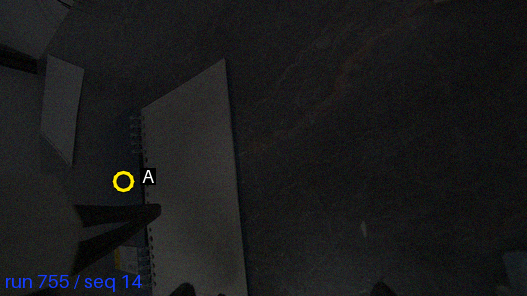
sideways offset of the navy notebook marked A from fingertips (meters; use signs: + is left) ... 0.223
